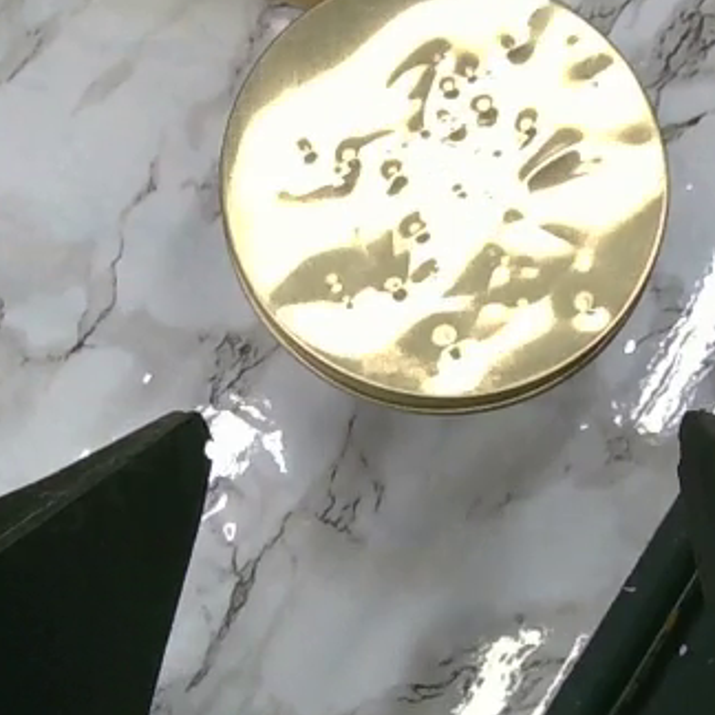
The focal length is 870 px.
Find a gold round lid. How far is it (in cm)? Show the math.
Pixel: (444, 168)
Endpoints: (223, 190), (665, 190)
Size in the image = 665 − 223 = 442 px
True size ≈ 8.1 cm
Distance from the camera = focal length × true size ÷ size in the image = 870 × 8.1 ÷ 442 = 15.9 cm
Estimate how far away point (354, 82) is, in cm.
16.2
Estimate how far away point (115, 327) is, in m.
0.216
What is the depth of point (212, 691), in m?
0.207
